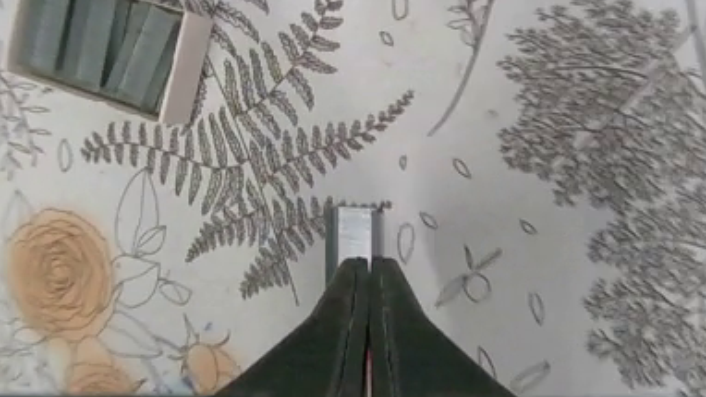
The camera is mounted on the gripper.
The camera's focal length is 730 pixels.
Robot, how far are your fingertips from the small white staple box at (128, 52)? Around 9.3 centimetres.
